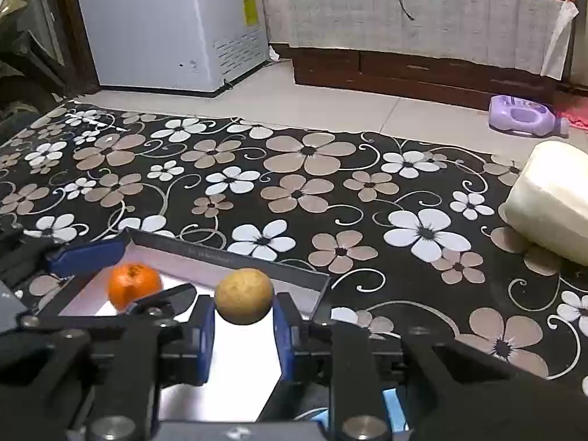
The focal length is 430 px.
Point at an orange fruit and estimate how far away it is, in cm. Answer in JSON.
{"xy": [132, 281], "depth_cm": 29.5}
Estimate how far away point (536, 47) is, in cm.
123.0
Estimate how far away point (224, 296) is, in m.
0.134
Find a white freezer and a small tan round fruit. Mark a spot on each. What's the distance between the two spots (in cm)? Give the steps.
White freezer: at (170, 0), depth ≈ 174.6 cm
Small tan round fruit: at (244, 294), depth ≈ 13.2 cm
Gap in the image plane ≈ 97.0 cm
Depth gap = 174.6 − 13.2 = 161.4 cm
Distance = √(gap in the image plane² + depth gap²) = √(97.0² + 161.4²) = 188.3 cm
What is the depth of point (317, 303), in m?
0.256
